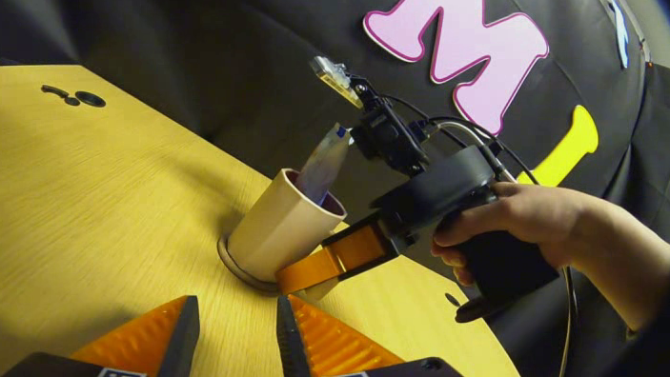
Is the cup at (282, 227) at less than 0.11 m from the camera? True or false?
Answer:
false
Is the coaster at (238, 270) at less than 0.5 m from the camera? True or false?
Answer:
true
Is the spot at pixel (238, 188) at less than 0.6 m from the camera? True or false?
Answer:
true
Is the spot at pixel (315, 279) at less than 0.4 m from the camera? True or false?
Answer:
true
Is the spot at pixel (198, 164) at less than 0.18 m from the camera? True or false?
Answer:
false
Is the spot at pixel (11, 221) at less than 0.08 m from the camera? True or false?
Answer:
false
